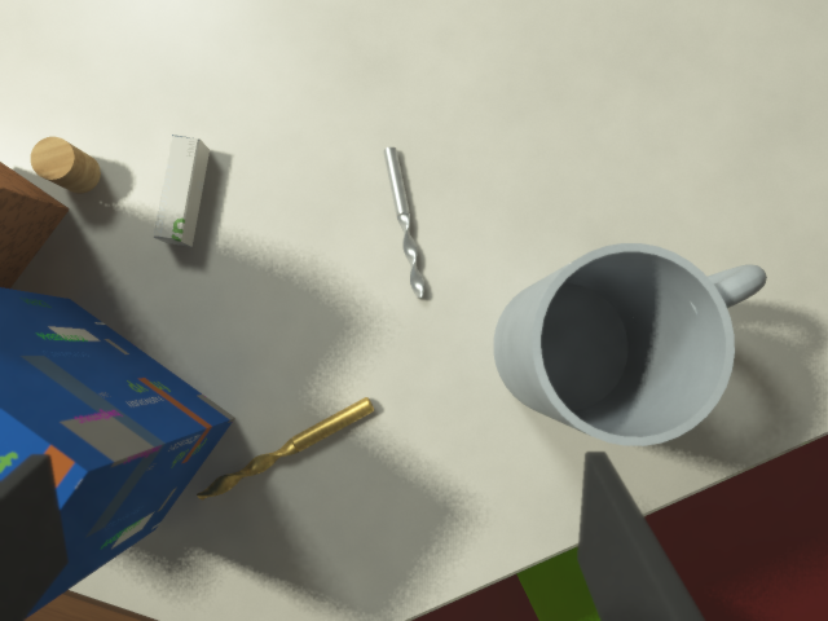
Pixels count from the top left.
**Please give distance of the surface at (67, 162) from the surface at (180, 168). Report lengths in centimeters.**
5.0

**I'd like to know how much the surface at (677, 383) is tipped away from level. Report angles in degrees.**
90

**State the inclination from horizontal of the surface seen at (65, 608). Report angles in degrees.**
0

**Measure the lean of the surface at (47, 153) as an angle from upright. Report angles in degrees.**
90

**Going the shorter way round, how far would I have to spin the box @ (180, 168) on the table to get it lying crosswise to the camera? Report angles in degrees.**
81

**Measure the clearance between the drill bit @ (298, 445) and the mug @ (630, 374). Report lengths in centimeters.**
6.3

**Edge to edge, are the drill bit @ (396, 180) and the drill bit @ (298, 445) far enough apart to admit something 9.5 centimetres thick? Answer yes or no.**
no

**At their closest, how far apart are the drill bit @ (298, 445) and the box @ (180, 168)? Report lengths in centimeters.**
10.6

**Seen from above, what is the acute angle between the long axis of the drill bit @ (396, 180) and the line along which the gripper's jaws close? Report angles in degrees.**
79

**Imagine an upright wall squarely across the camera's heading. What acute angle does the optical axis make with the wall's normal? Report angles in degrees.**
86

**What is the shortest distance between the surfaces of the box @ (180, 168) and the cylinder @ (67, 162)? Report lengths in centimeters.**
3.9

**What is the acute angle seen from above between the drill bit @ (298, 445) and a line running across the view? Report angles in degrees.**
28

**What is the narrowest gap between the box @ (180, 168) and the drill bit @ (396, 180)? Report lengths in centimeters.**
8.7

